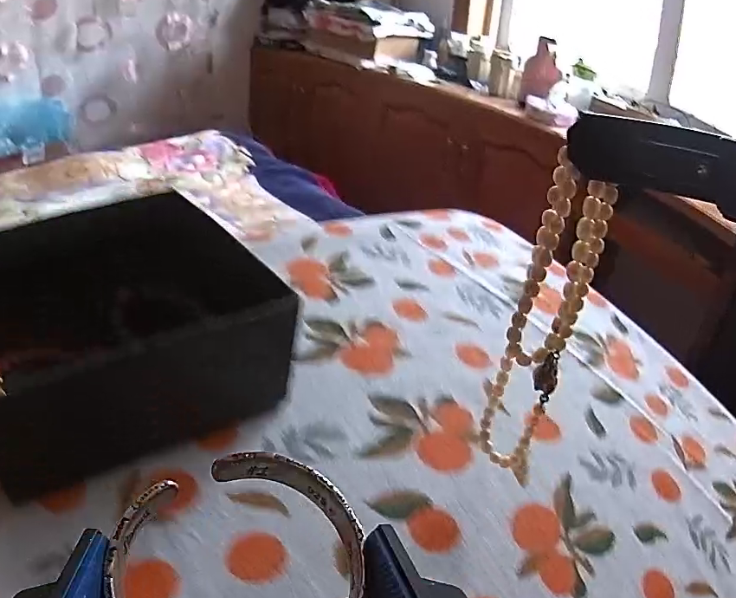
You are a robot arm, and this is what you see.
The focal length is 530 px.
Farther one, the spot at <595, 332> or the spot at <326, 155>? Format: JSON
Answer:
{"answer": "spot at <326, 155>"}
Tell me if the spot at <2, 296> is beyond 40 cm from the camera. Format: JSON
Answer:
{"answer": false}
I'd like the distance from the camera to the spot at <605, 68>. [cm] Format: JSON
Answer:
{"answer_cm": 157}
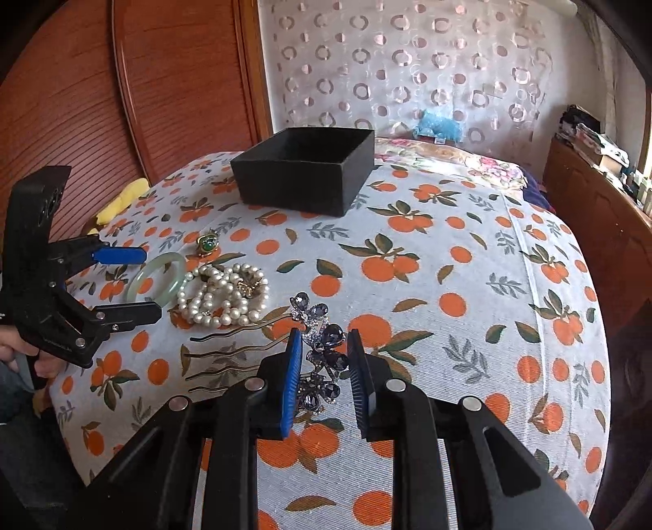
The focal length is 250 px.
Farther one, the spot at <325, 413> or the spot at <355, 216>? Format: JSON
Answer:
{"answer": "spot at <355, 216>"}
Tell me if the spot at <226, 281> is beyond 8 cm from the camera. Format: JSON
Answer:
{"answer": true}
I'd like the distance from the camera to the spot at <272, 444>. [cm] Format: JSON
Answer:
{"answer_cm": 11}
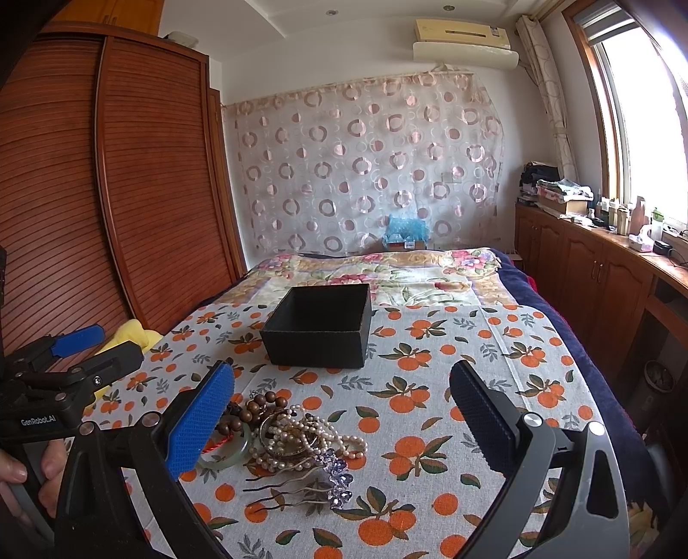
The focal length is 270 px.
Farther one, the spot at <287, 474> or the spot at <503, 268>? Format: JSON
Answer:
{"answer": "spot at <503, 268>"}
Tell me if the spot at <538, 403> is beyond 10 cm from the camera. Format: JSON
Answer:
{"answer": true}
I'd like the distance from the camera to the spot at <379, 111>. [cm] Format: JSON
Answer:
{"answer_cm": 174}
